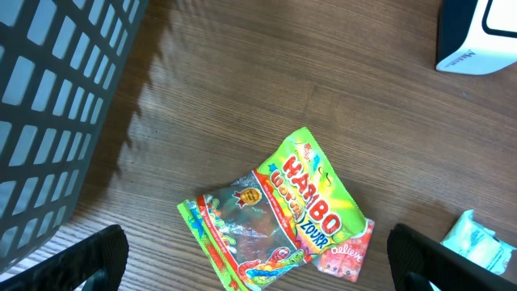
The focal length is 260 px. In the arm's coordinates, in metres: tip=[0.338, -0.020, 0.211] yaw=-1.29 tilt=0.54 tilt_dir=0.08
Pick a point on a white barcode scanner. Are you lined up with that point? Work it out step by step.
White barcode scanner: at (477, 52)
Going straight down, the gripper lands at: (236, 188)
Error right in the image ≈ 0.279 m
Error up in the image ≈ 0.164 m
Image right, in the arm's axes = (cos(yaw), sin(yaw)) = (cos(-1.29), sin(-1.29)) = (0.277, -0.961)
Image up, in the arm's axes = (-sin(yaw), cos(yaw)) = (0.961, 0.277)
Move = error right × image right + error up × image up = 0.279 × (0.277, -0.961) + 0.164 × (0.961, 0.277) = (0.235, -0.223) m
New position = tip + move = (0.338, -0.020) + (0.235, -0.223) = (0.573, -0.243) m
Length of the move = √(0.235² + (-0.223)²) = 0.324 m
Lined up (within 0.02 m)? 0.324 ≥ 0.02, so no
